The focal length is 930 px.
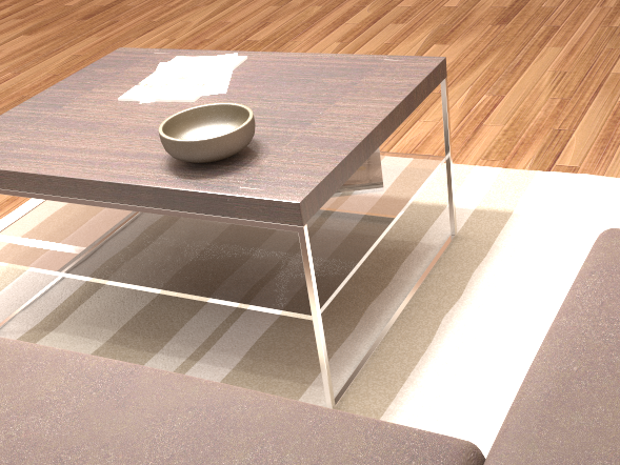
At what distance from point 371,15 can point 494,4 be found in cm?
63

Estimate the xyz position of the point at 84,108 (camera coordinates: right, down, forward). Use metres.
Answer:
(-0.62, -0.34, 2.57)

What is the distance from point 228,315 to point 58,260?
1.58ft

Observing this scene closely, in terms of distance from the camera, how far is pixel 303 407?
1336 millimetres

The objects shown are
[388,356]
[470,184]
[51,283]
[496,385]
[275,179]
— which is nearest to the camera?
[275,179]

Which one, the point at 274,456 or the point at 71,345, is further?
the point at 71,345

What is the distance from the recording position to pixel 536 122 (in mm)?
3459

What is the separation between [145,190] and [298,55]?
0.83m

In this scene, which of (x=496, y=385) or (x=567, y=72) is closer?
(x=496, y=385)

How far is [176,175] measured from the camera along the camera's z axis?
6.89ft

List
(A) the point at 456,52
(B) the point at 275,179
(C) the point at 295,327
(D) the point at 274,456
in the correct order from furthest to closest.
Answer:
(A) the point at 456,52, (C) the point at 295,327, (B) the point at 275,179, (D) the point at 274,456

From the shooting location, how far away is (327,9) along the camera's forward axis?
514 centimetres

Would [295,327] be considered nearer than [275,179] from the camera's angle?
No

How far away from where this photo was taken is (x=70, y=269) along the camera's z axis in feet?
7.85

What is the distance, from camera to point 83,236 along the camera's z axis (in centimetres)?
255

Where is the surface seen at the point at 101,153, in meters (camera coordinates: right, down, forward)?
(-0.51, -0.19, 2.28)

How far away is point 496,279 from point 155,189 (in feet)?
3.32

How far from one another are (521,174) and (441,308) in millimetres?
819

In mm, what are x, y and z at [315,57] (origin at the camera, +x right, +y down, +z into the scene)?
(15, -496, 2684)

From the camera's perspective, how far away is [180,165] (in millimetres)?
2144

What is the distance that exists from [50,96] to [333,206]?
90 cm

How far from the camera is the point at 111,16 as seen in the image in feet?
18.6

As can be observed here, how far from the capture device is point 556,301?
243cm
